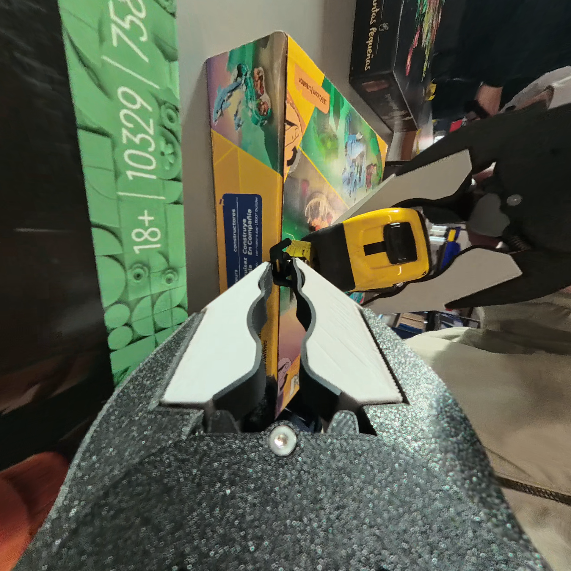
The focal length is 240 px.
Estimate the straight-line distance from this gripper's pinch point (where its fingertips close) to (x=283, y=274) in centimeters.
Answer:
0.8

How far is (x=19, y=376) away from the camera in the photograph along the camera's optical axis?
60 mm

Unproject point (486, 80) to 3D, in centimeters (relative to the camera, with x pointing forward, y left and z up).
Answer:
(68.8, -57.6, 59.0)

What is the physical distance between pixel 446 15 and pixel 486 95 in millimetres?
250

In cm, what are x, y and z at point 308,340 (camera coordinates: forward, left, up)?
(8.1, -0.8, -1.9)

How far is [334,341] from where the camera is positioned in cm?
8.1

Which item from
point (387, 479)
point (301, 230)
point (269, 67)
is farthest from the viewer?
point (301, 230)

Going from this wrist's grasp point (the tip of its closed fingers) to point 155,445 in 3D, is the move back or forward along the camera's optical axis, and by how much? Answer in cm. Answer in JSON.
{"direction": "back", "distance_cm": 9.9}

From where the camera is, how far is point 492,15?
0.640 m

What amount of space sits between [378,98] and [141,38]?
0.437 m

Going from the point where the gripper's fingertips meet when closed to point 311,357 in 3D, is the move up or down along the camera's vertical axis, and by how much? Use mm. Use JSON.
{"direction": "down", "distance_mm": 37}

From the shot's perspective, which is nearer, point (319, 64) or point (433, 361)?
point (319, 64)

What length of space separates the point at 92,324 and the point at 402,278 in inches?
5.99

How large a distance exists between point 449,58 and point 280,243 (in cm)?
102.2

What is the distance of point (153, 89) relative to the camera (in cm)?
7.4

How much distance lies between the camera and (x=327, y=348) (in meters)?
0.078

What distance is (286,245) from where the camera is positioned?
5.76 inches

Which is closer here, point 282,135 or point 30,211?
point 30,211

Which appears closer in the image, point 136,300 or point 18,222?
point 18,222

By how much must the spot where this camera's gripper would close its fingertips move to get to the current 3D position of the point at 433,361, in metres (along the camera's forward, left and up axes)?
(0.172, -0.201, -0.117)

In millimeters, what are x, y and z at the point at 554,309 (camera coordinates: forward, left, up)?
(235, -264, -24)

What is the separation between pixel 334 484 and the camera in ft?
0.149

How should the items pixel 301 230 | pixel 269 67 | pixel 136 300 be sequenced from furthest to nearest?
pixel 301 230 > pixel 269 67 > pixel 136 300

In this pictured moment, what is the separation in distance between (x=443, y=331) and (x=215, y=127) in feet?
1.386

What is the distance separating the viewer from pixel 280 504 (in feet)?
0.140

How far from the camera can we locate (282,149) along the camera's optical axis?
0.136 metres

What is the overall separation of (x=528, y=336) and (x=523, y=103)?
101.1 cm
